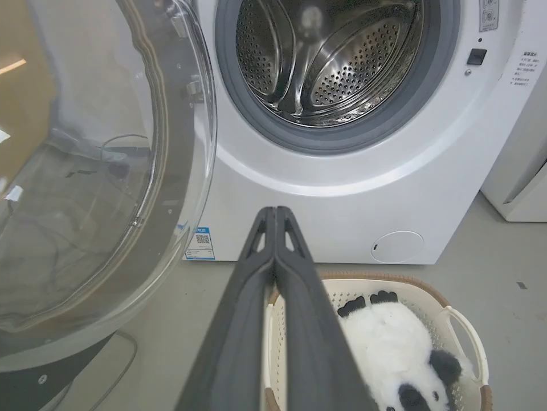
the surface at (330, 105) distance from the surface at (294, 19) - 23 cm
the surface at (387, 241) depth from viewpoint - 61 cm
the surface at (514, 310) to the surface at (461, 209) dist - 29 cm
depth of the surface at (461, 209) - 54 cm
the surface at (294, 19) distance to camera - 68 cm
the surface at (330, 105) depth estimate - 76 cm
